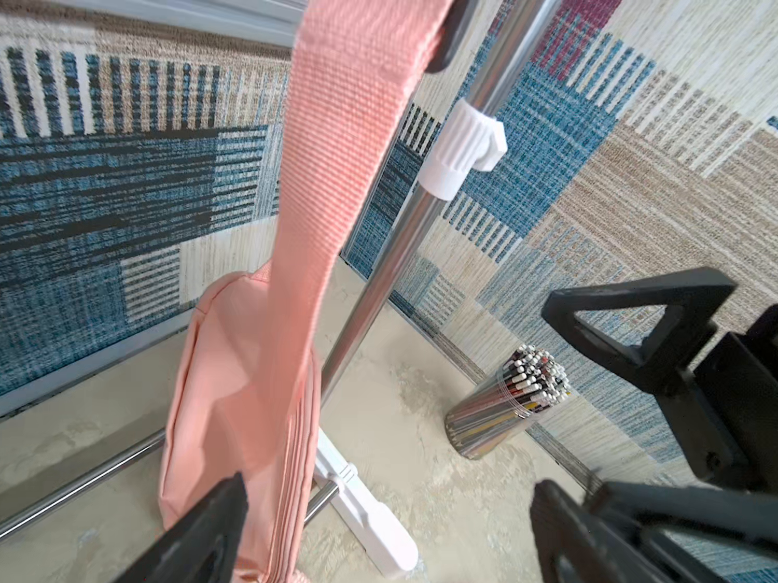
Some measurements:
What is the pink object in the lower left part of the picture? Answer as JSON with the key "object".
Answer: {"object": "bag"}
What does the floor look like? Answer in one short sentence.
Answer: The floor is a pale beige surface with a mottled, stone-like look.
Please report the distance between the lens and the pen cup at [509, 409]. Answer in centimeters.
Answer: 47.6 cm.
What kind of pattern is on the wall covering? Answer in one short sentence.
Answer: It has a patchwork of blue, beige and cream blocks with stripes and dashes.
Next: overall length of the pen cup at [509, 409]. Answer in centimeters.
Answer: 20.8 cm.
